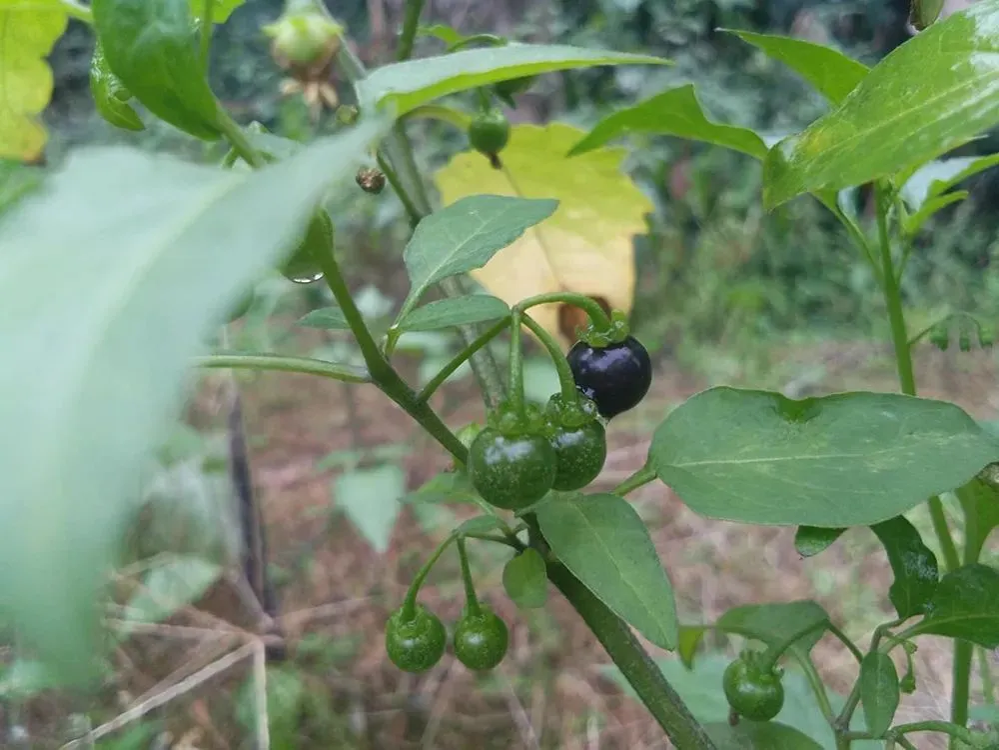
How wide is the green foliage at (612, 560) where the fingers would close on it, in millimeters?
7
